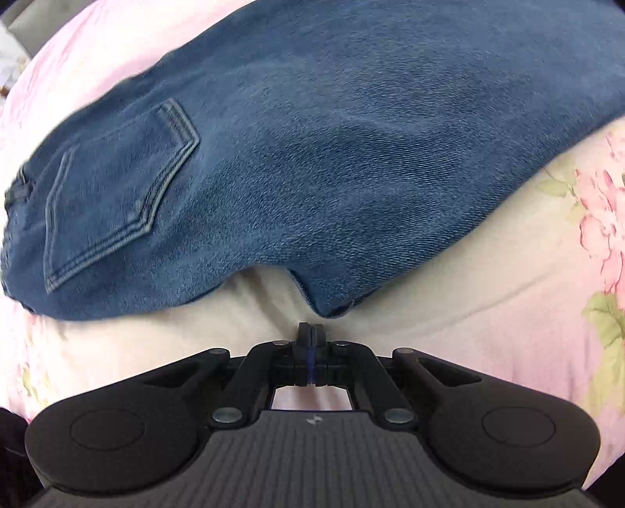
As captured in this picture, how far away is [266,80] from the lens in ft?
0.575

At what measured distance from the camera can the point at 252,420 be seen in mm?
60

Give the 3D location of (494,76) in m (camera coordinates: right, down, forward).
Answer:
(0.126, -0.131, 0.144)

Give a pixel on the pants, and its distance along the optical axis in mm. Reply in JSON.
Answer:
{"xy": [312, 156], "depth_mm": 147}

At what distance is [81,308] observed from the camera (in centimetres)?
16.8

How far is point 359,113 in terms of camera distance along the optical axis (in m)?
0.154

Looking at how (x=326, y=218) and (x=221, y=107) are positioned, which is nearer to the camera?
(x=326, y=218)

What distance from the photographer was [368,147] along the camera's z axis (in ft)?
0.477

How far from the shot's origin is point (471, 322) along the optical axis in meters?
0.137

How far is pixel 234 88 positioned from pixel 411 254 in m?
0.170

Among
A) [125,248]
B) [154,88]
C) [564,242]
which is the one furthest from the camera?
[154,88]

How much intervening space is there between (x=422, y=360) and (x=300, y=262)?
0.075 meters

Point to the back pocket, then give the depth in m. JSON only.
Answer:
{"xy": [117, 187], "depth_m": 0.181}

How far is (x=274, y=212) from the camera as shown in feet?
0.485

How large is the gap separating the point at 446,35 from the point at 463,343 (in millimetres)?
219

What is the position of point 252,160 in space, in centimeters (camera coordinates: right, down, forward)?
(-3.4, -5.6, 15.0)

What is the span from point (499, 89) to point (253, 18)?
8.56 inches

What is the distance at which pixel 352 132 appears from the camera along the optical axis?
0.145m
